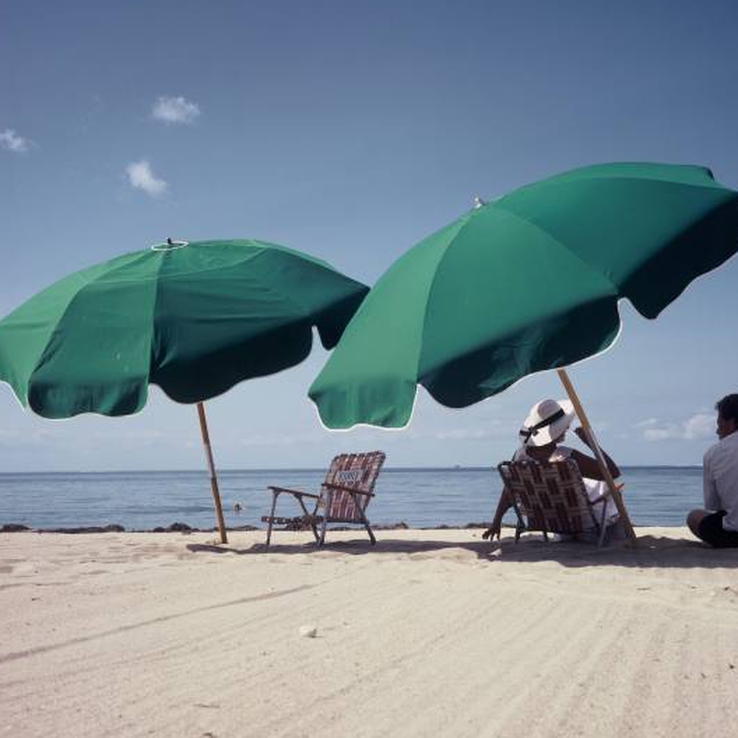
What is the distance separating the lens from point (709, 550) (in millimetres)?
5463

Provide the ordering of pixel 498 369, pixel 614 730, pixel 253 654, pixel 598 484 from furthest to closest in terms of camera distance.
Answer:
1. pixel 598 484
2. pixel 498 369
3. pixel 253 654
4. pixel 614 730

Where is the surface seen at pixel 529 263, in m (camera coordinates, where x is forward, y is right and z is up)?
(4.70, 0.95, 0.62)

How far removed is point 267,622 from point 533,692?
55.9 inches

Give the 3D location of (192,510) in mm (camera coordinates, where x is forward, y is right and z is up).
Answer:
(19163, -4200, -3368)

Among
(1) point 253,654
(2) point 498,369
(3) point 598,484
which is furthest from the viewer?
(3) point 598,484

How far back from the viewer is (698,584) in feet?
13.4

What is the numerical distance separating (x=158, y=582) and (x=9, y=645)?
1571mm

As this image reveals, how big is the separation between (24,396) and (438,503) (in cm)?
1683

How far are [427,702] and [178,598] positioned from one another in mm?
2074

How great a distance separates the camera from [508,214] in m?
5.11

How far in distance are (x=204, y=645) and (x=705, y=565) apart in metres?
3.13

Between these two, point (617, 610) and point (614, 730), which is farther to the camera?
point (617, 610)

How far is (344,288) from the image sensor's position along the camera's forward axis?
6842 mm

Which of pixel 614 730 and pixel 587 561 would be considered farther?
pixel 587 561

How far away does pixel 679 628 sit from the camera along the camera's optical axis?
10.2 feet

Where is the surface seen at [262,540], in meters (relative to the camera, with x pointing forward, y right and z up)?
(7.96, -1.06, -1.69)

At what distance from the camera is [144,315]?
237 inches

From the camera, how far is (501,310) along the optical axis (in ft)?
14.8

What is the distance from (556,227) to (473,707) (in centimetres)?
327

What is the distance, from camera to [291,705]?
2.35m

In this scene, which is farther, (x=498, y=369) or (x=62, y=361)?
(x=62, y=361)

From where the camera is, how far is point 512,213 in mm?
5103
